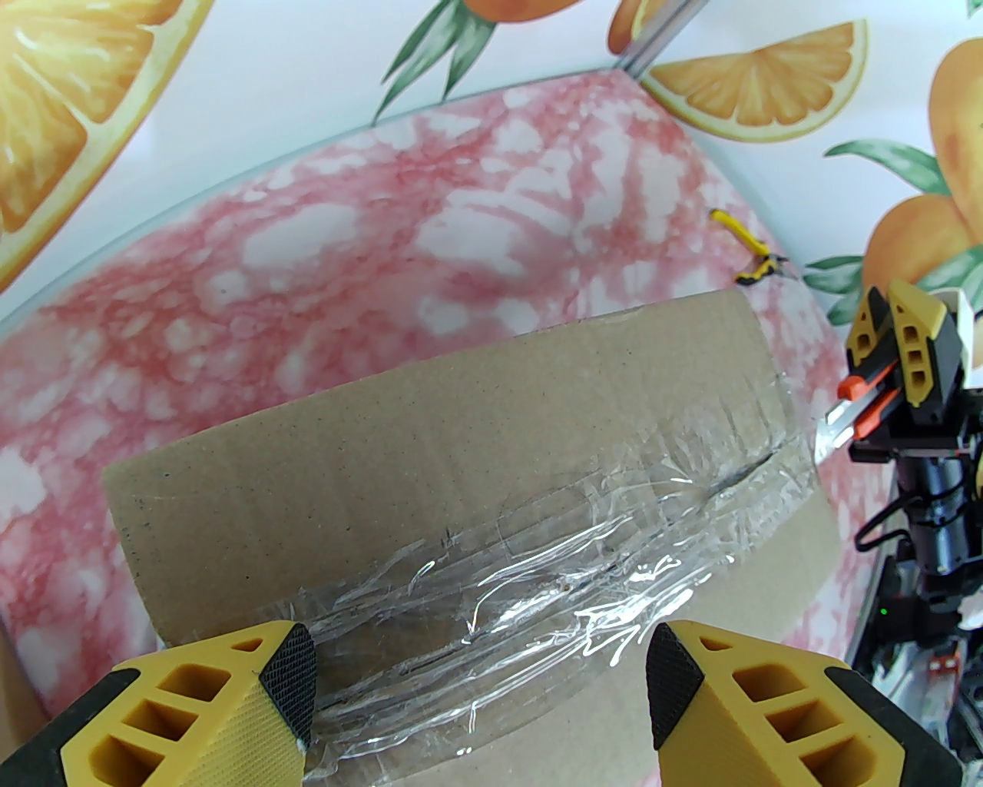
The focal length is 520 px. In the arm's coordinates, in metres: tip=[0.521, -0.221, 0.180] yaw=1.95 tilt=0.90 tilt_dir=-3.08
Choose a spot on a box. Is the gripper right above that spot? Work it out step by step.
Box: pixel (461, 430)
Going straight down, the gripper lands at: (419, 627)
Gap right in the image: about 0.009 m
Gap up in the image: about 0.048 m
Image right, in the arm's axes = (cos(yaw), sin(yaw)) = (cos(1.95), sin(1.95)) = (-0.370, 0.929)
Image up, in the arm's axes = (-sin(yaw), cos(yaw)) = (-0.929, -0.370)
Move = gap right * image right + gap up * image up = 0.009 * (-0.370, 0.929) + 0.048 * (-0.929, -0.370) = (-0.048, -0.009) m
New position = tip + move = (0.521, -0.221) + (-0.048, -0.009) = (0.473, -0.230) m
Distance to move = sqrt((-0.048)^2 + (-0.009)^2) = 0.049 m
Lined up (within 0.02 m)? 0.049 >= 0.02, so no
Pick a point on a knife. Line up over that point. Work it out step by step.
Knife: pixel (849, 415)
Going straight down, the gripper lands at: (419, 627)
Gap right in the image: about 0.197 m
Gap up in the image: about 0.067 m
Image right, in the arm's axes = (cos(yaw), sin(yaw)) = (cos(1.95), sin(1.95)) = (-0.370, 0.929)
Image up, in the arm's axes = (-sin(yaw), cos(yaw)) = (-0.929, -0.370)
Move = gap right * image right + gap up * image up = 0.197 * (-0.370, 0.929) + 0.067 * (-0.929, -0.370) = (-0.135, 0.158) m
New position = tip + move = (0.521, -0.221) + (-0.135, 0.158) = (0.386, -0.063) m
Distance to move = sqrt((-0.135)^2 + 0.158^2) = 0.208 m
Lined up to begin with (within 0.02 m)? 0.208 >= 0.02, so no
